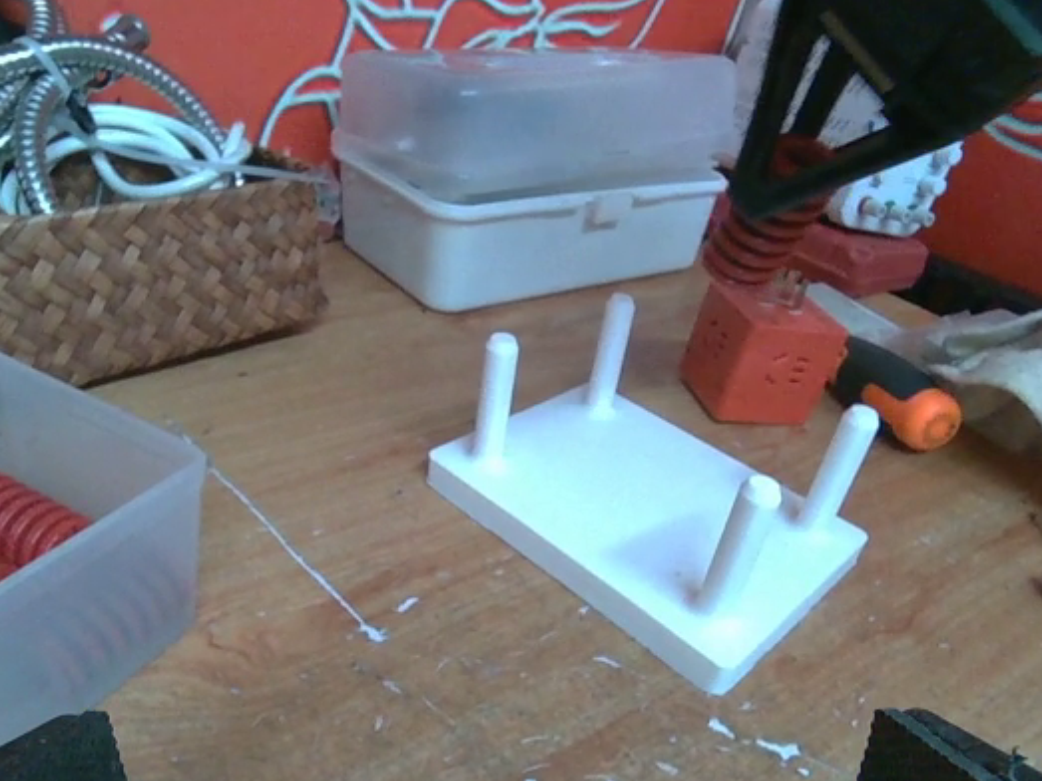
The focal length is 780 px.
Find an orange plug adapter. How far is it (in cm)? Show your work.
Pixel: (764, 353)
Endpoints: (687, 347), (840, 362)
Apparent size = √((840 - 687)² + (362 - 347)²) = 154 px
Actual size ≈ 8.2 cm
Distance = focal length · actual size / apparent size = 780 · 8.2 / 154 = 41.5 cm
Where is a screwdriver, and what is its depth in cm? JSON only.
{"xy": [919, 413], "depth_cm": 40.6}
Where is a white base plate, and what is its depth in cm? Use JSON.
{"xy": [614, 499], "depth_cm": 33.7}
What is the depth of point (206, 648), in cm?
26.6
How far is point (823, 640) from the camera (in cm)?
30.3
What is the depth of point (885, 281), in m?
0.62
